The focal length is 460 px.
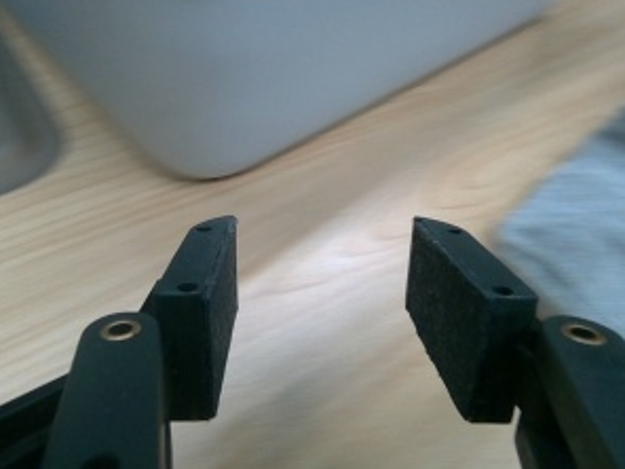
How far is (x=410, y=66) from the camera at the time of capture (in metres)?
0.220

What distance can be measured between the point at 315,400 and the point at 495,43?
0.810 feet

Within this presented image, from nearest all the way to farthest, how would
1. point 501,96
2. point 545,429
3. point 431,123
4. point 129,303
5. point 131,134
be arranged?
1. point 545,429
2. point 129,303
3. point 131,134
4. point 431,123
5. point 501,96

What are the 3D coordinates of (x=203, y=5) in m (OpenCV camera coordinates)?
(-0.029, -0.061, 0.120)

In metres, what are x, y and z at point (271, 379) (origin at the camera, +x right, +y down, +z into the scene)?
(-0.012, 0.041, 0.130)

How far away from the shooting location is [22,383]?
11.9 centimetres

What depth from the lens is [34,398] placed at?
6.1cm

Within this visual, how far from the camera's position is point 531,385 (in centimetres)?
7.0

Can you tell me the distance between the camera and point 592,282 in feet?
0.553

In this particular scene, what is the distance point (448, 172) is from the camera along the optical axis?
0.198 m

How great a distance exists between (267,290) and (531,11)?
251 millimetres

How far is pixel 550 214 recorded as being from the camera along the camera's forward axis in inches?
7.44

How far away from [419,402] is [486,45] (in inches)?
8.94

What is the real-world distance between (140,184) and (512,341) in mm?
142

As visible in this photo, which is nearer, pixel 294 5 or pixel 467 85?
pixel 294 5

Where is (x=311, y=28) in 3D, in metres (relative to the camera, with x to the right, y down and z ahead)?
(-0.001, -0.070, 0.155)

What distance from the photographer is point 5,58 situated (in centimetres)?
20.8

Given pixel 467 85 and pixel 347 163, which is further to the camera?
pixel 467 85

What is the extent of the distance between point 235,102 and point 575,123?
17.7 cm

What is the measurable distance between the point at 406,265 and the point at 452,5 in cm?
13.0

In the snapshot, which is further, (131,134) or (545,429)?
(131,134)

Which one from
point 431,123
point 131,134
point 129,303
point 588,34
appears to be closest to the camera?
point 129,303

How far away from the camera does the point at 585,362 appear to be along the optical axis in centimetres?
6.2
